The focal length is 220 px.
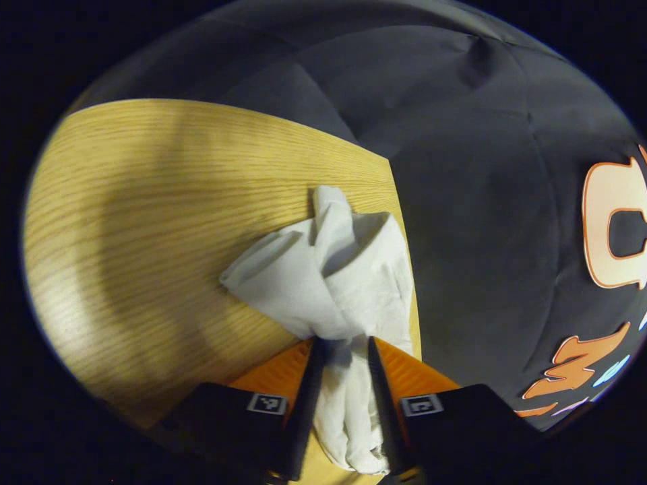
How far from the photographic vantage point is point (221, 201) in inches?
4.06

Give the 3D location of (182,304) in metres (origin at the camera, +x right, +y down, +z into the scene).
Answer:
(-0.063, 0.030, 0.076)

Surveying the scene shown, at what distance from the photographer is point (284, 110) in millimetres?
363

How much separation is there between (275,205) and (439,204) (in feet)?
1.355

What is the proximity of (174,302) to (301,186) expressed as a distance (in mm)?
126

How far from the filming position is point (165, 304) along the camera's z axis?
2.75 inches

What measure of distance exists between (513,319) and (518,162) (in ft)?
1.443

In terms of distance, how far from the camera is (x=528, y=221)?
295mm

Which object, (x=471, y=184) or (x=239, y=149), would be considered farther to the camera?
(x=471, y=184)

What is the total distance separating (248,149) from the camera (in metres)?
0.120

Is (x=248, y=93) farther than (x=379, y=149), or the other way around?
(x=379, y=149)

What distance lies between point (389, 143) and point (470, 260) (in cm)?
35.8

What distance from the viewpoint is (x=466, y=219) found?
0.394 m

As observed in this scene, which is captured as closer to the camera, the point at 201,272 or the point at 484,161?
the point at 201,272

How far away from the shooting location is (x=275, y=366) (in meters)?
0.090

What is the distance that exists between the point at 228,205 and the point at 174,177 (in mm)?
36

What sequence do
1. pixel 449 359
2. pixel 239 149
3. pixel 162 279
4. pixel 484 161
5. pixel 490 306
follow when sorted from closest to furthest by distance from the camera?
pixel 162 279
pixel 239 149
pixel 484 161
pixel 490 306
pixel 449 359

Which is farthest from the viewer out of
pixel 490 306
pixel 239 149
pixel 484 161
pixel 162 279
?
pixel 490 306

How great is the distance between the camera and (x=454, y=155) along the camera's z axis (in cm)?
35.1

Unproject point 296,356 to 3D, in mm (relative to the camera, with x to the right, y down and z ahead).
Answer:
(-16, 70, 102)

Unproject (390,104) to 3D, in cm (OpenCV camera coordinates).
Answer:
(12.5, -31.7, 33.5)

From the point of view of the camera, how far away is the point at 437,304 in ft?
1.702

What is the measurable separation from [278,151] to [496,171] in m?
0.420
